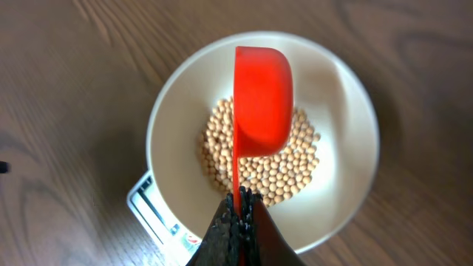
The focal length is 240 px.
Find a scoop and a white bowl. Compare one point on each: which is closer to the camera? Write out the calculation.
Scoop: pixel (263, 102), depth: about 10.2 cm
White bowl: pixel (309, 216), depth: about 18.5 cm
Compare the depths: 10.2 < 18.5
Answer: scoop
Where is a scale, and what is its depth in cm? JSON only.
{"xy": [173, 237], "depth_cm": 25.6}
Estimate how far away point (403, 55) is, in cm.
27.0
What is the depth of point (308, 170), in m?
0.222
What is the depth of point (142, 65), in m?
0.330
